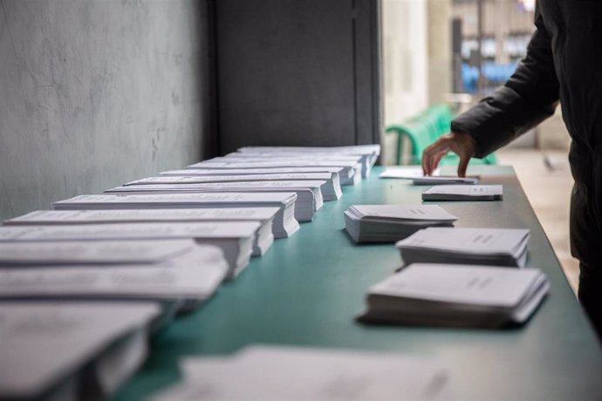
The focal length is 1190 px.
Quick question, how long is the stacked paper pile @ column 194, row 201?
Approximately 0.9 feet
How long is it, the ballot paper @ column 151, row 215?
Approximately 0.9 feet
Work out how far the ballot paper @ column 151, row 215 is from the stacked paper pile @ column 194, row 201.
Approximately 0.3 feet
